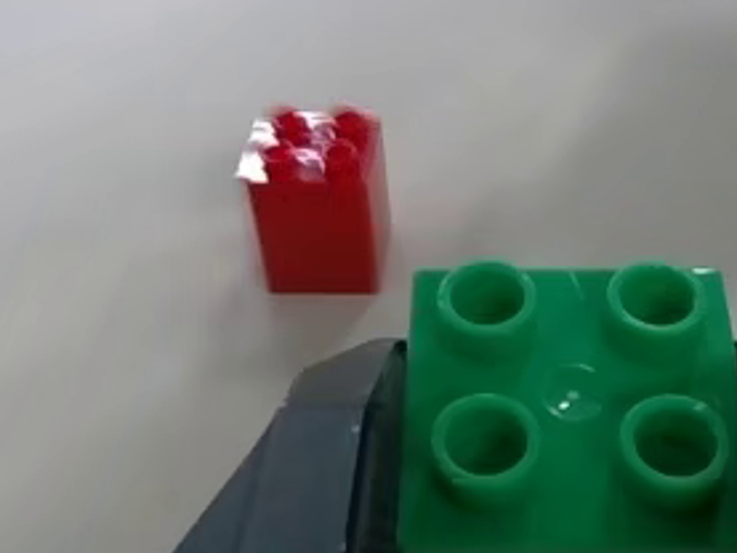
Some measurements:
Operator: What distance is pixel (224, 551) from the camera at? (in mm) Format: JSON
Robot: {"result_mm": 68}
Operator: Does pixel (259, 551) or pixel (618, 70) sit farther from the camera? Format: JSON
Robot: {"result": "pixel (618, 70)"}
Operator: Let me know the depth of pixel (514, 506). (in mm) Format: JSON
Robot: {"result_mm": 87}
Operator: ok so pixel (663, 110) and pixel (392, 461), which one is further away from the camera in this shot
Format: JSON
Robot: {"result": "pixel (663, 110)"}
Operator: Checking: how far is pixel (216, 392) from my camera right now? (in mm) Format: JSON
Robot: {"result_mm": 262}
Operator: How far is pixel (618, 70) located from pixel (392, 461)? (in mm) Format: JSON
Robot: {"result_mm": 297}
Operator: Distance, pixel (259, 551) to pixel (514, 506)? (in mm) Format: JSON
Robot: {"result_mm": 28}
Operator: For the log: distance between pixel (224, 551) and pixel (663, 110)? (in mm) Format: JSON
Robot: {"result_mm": 296}
